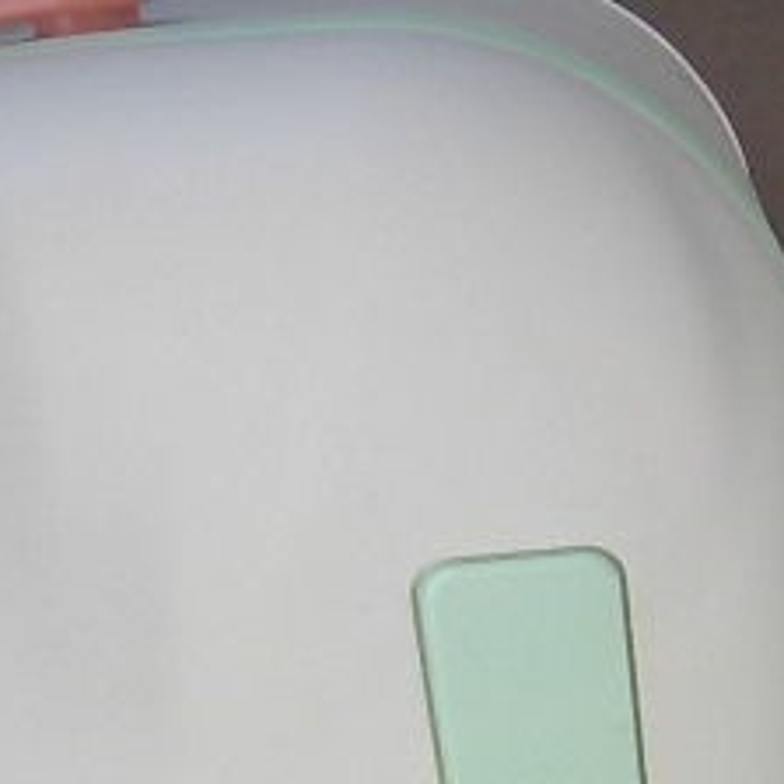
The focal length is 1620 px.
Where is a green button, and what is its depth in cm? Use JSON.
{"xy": [519, 631], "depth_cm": 19.6}
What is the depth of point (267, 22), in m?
0.201
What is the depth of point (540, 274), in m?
0.184
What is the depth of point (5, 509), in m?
0.196
